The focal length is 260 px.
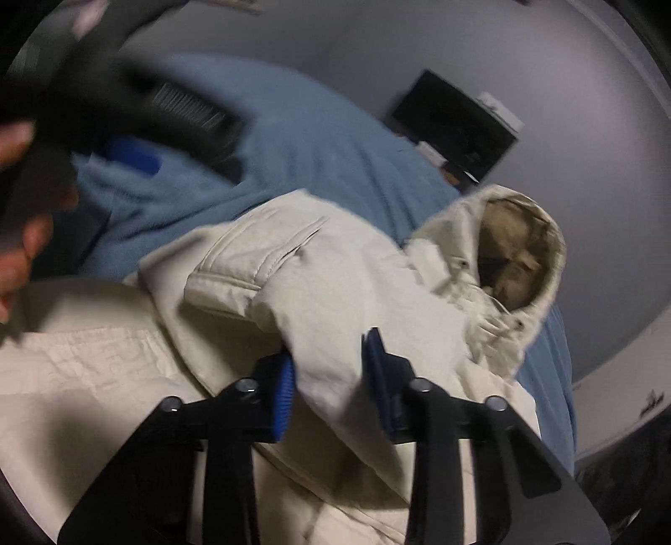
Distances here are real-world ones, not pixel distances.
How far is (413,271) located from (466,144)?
4.730 ft

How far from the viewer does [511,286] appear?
15.22 inches

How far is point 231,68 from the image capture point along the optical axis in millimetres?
589

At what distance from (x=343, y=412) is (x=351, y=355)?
0.084 feet

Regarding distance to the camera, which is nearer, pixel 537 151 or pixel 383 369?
pixel 383 369

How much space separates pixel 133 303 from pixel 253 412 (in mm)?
138

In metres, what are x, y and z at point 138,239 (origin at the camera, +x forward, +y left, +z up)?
(0.186, 0.179, 0.031)

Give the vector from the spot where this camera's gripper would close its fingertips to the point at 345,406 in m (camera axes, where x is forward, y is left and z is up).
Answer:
(-0.030, -0.004, -0.019)

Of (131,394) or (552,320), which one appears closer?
(131,394)

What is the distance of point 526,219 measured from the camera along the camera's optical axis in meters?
0.368

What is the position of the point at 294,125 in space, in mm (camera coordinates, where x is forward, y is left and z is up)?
(476, 83, 310)

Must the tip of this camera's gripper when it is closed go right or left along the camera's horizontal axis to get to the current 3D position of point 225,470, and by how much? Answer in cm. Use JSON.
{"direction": "left", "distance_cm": 2.8}

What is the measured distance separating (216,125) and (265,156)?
30.0 centimetres

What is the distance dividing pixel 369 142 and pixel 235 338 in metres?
0.663

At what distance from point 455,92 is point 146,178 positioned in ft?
5.520

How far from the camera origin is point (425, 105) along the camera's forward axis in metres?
1.311

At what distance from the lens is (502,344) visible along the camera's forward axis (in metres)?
0.285

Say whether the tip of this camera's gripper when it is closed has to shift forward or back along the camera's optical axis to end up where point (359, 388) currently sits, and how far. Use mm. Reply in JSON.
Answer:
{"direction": "back", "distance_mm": 27}

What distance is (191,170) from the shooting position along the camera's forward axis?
0.875ft

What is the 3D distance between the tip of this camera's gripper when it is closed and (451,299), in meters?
0.237

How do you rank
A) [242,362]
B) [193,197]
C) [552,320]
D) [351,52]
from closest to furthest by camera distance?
[242,362] < [193,197] < [552,320] < [351,52]

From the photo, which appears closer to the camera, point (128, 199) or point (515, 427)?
point (515, 427)

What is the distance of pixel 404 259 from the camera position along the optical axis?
0.336 metres

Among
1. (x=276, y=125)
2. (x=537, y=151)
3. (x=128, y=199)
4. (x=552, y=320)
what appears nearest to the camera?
(x=128, y=199)

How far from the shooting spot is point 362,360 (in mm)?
110

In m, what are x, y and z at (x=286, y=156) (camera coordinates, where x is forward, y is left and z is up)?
(0.383, 0.077, 0.188)

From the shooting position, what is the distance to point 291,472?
0.393 ft
